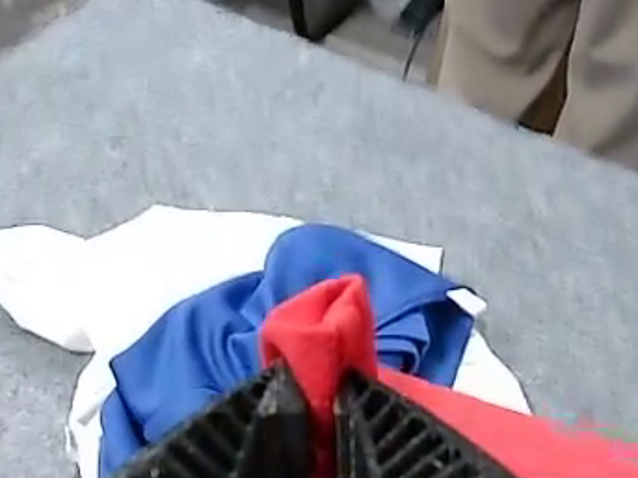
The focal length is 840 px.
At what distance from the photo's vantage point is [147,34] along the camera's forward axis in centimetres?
66.3

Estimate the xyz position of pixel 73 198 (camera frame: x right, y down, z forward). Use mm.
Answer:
(-156, -26, 544)

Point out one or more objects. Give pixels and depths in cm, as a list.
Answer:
- blue shirt [224, 343]: 39.9 cm

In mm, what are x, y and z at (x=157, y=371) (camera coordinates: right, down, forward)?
(-75, 62, 397)

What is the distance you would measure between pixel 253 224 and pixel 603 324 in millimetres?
215

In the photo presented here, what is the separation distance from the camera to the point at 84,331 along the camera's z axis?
46.5 cm

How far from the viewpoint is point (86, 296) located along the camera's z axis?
0.48 m

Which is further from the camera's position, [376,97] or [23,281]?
[376,97]

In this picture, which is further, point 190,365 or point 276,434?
point 190,365

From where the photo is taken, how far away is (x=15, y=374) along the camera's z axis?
0.46 metres

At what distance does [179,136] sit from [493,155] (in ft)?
0.70

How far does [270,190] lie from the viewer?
1.790ft

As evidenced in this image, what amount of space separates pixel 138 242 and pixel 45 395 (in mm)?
109

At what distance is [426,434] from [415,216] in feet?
1.39

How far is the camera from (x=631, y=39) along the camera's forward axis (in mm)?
738

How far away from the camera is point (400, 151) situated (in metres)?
0.57

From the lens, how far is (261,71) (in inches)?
24.85

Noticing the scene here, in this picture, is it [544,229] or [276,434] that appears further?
[544,229]
